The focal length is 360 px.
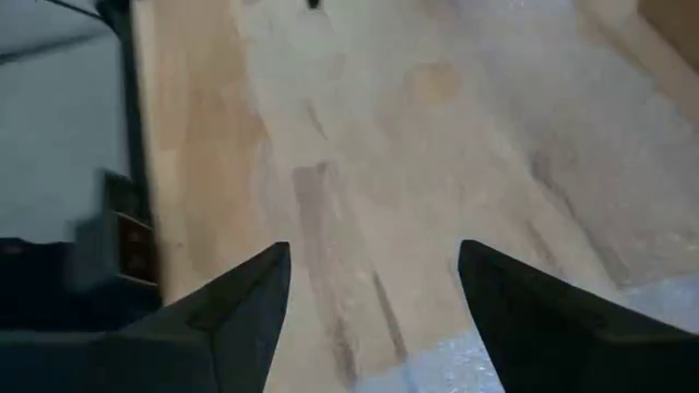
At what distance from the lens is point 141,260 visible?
21.6 cm

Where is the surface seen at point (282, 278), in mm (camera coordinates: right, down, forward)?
(-17, 21, 92)

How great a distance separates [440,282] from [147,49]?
13.02 inches

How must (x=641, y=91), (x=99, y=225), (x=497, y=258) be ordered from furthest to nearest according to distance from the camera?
1. (x=641, y=91)
2. (x=99, y=225)
3. (x=497, y=258)

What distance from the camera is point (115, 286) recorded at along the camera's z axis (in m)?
0.196

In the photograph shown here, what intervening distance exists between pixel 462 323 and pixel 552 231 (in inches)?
3.45

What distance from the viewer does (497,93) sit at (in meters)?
0.285

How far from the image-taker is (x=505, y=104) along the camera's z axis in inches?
11.01

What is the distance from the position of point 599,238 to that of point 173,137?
318 mm

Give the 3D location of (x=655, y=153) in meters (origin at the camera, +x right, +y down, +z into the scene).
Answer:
(0.223, -0.032, 0.255)

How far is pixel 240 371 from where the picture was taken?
0.067 meters

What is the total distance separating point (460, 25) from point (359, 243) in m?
0.227

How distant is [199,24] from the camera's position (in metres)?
0.345

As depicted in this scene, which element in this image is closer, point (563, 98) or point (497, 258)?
point (497, 258)

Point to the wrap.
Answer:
[644, 207]

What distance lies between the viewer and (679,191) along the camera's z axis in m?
0.242

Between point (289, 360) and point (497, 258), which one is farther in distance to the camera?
point (289, 360)

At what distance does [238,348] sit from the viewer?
0.065 m
